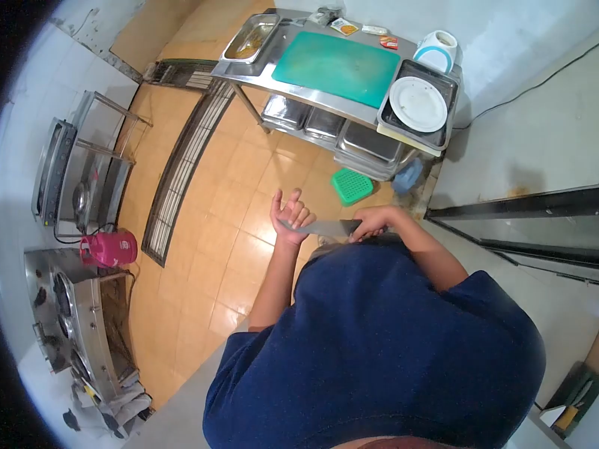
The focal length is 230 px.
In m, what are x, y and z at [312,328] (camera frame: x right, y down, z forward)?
(0.013, 0.130, 0.268)

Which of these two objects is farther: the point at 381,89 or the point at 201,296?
the point at 201,296

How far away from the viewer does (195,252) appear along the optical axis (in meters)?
1.612

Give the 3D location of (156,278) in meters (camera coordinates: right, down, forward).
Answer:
(-1.221, 0.441, 1.634)

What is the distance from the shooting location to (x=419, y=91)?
25.18 inches

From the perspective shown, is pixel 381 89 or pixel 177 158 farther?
pixel 177 158

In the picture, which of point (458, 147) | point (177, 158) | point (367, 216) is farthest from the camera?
point (177, 158)

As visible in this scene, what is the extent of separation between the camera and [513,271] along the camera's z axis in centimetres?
111.5

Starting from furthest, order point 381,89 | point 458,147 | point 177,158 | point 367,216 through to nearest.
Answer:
point 177,158
point 458,147
point 381,89
point 367,216

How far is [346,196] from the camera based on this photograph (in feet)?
4.450

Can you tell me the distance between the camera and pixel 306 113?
1.257 m

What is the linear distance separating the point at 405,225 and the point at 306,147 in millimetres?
1143

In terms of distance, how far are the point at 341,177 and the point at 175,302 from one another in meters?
1.656

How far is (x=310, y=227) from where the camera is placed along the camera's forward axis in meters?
0.564

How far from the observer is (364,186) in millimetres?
1336

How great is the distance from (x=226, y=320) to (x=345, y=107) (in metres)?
2.494

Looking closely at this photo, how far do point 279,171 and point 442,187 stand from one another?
1035mm

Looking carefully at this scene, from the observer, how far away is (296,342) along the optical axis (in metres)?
0.258

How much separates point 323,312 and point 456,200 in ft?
3.231

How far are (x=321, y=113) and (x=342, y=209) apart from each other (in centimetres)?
61.7

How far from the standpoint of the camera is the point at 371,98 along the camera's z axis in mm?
682

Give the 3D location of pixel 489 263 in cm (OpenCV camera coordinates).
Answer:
(138.0, 29.7, 125.1)
